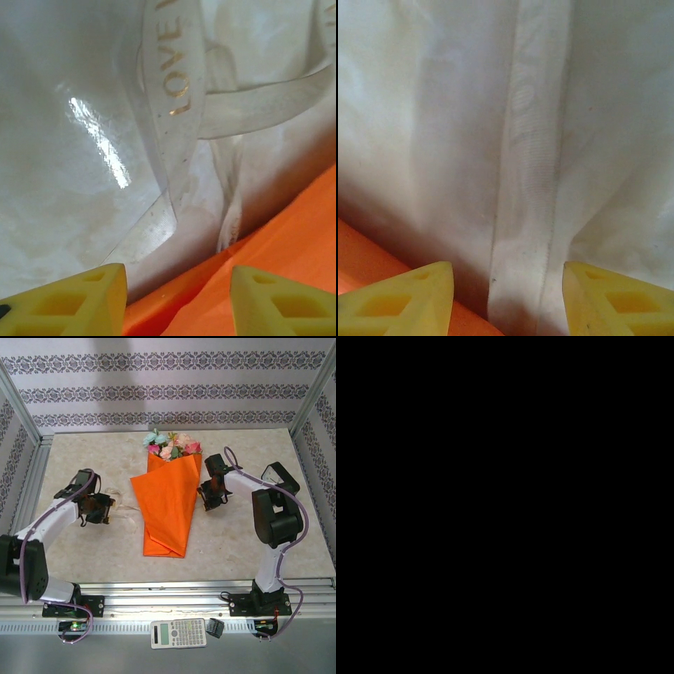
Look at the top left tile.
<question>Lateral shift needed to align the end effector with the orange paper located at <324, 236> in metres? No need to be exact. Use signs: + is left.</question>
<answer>-0.13</answer>
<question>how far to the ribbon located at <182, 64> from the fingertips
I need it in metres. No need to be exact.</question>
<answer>0.10</answer>
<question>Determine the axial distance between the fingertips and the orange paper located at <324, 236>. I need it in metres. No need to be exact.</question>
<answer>0.13</answer>
